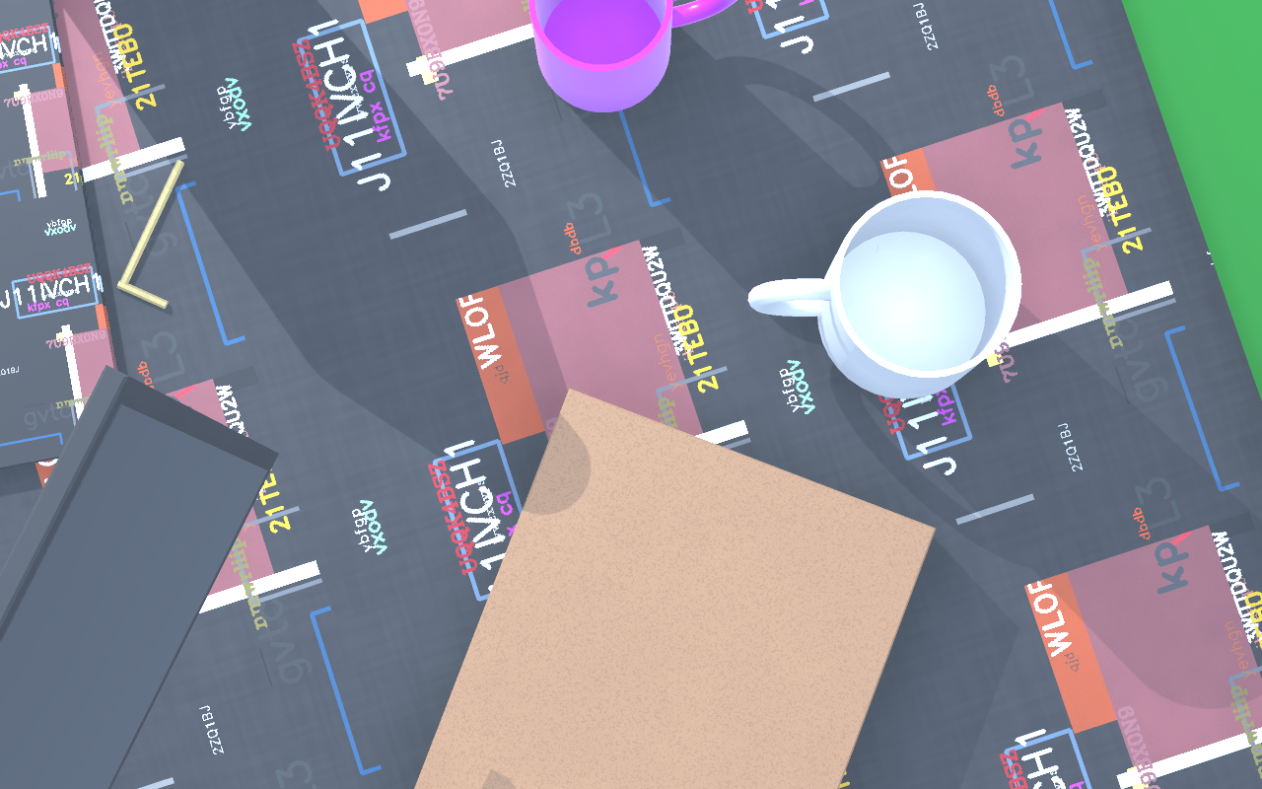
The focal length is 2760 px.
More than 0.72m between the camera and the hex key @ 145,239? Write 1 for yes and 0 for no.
1
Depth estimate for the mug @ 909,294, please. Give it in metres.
1.37
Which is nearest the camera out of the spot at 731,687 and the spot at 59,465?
spot at 59,465
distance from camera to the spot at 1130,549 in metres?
1.36
